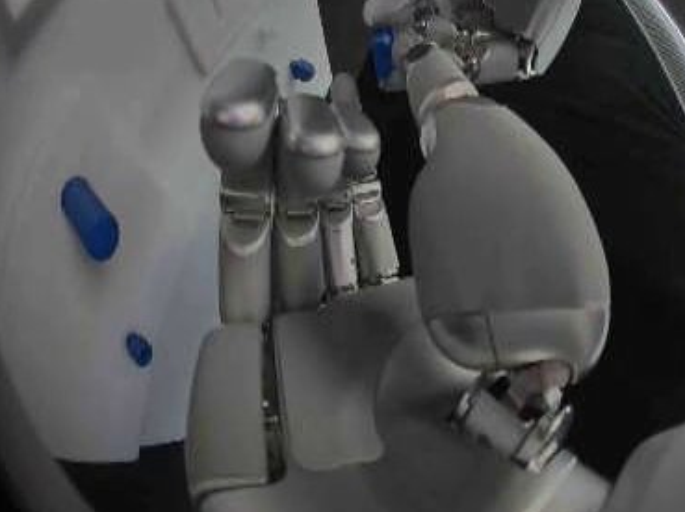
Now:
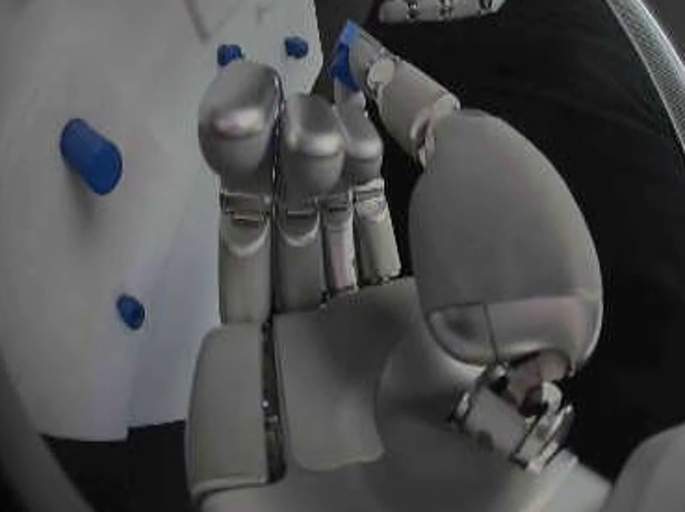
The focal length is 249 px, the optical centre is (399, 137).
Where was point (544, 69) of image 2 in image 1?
[559, 73]
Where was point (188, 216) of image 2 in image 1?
[194, 249]
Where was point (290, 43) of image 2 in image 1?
[295, 66]
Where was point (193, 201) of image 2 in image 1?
[199, 234]
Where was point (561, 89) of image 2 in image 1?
[577, 94]
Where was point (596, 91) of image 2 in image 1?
[612, 95]
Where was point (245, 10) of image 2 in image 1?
[246, 38]
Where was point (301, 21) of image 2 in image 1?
[307, 42]
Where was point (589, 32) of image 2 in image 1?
[604, 34]
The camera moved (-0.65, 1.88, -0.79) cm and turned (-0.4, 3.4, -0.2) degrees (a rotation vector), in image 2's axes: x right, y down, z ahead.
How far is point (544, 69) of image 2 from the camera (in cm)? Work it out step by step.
Same point in image 1: (559, 73)
Lens distortion: too large to triangulate
Estimated depth ≈ 111.0 cm
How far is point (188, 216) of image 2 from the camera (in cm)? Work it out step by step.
Same point in image 1: (194, 249)
Lens distortion: too large to triangulate
Estimated depth ≈ 13.6 cm
